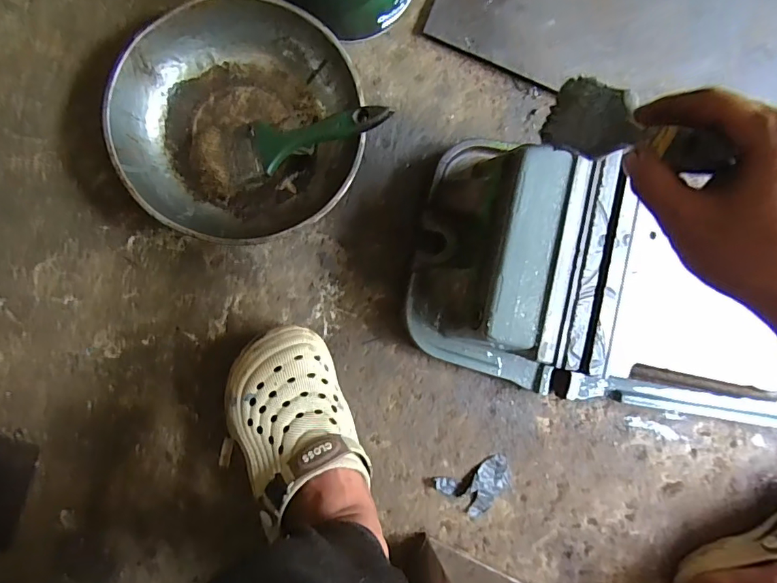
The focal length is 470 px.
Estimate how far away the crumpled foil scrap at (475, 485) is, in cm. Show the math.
Edges: (433, 487), (507, 459)
Real size ~ 9.0 cm
Size in pixels = sqrt((507 - 433)**2 + (487 - 459)**2) = 79 px
Depth = focal length * real size / size in pixels = 470 * 9.0 / 79 = 53.5 cm
